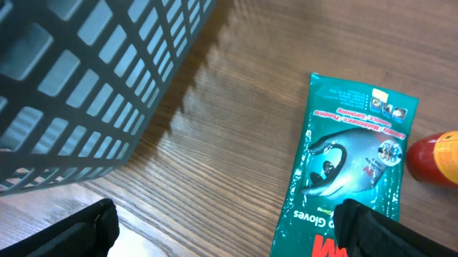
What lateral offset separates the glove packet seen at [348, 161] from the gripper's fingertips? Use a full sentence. The off-center distance of the glove packet seen at [348, 161] from the gripper centerline is 14.6 centimeters right.
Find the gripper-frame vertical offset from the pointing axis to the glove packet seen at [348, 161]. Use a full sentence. The up/down move of the end effector in its own frame that lines it up with the glove packet seen at [348, 161] is 8.8 centimeters down.
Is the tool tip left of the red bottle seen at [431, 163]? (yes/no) yes
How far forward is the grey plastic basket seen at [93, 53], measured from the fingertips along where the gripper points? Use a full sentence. In the pointing direction, the distance still to close between the jaws and the grey plastic basket seen at [93, 53] is 8.0 centimeters.
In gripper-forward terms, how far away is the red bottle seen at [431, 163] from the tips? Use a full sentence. The remaining forward travel before the fingers are even with the red bottle seen at [431, 163] is 14.3 centimeters.
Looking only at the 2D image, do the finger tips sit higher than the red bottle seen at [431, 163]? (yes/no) No.
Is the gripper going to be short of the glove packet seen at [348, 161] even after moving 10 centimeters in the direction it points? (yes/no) yes
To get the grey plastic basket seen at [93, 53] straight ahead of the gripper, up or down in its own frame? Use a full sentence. To aim directly at the grey plastic basket seen at [93, 53], the end effector must shift, in its own frame, up.
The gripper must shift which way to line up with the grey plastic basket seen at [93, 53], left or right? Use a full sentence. Relative to my fingers, the grey plastic basket seen at [93, 53] is on my left.
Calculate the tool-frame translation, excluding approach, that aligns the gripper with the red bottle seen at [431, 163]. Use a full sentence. The in-plane displacement from the gripper axis to the red bottle seen at [431, 163] amounts to 22.6 centimeters right and 7.4 centimeters down.
